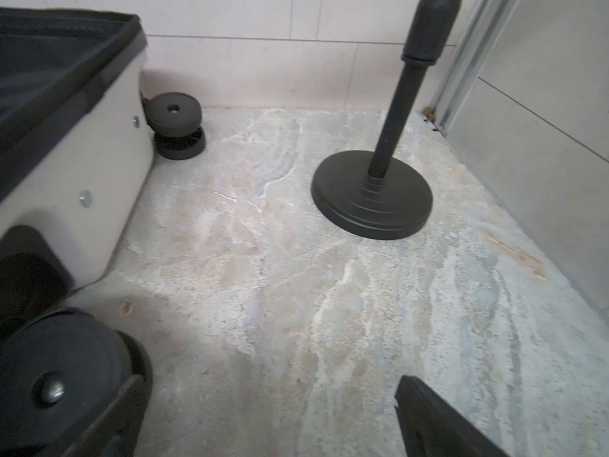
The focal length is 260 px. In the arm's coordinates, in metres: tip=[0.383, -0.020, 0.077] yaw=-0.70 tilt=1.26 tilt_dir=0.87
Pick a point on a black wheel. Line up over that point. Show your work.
Black wheel: at (59, 379)
Going straight down, the gripper lands at: (270, 430)
Offset right in the image ≈ -0.097 m
Offset up in the image ≈ 0.008 m
Image right, in the arm's axes = (cos(yaw), sin(yaw)) = (cos(-0.70), sin(-0.70)) = (0.765, -0.644)
Image up, in the arm's axes = (-sin(yaw), cos(yaw)) = (0.644, 0.765)
Move = offset right × image right + offset up × image up = -0.097 × (0.765, -0.644) + 0.008 × (0.644, 0.765) = (-0.069, 0.069) m
New position = tip + move = (0.383, -0.020) + (-0.069, 0.069) = (0.314, 0.049) m
Distance to move = √((-0.069)² + 0.069²) = 0.098 m
Lined up before the move (within 0.02 m)? 0.098 ≥ 0.02, so no
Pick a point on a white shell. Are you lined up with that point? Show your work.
White shell: at (102, 186)
Going straight down, the gripper lands at: (270, 430)
Offset right in the image ≈ -0.125 m
Offset up in the image ≈ 0.126 m
Image right, in the arm's axes = (cos(yaw), sin(yaw)) = (cos(-0.70), sin(-0.70)) = (0.765, -0.644)
Image up, in the arm's axes = (-sin(yaw), cos(yaw)) = (0.644, 0.765)
Move = offset right × image right + offset up × image up = -0.125 × (0.765, -0.644) + 0.126 × (0.644, 0.765) = (-0.014, 0.177) m
New position = tip + move = (0.383, -0.020) + (-0.014, 0.177) = (0.369, 0.157) m
Distance to move = √((-0.014)² + 0.177²) = 0.178 m
Lined up (within 0.02 m)? 0.178 ≥ 0.02, so no
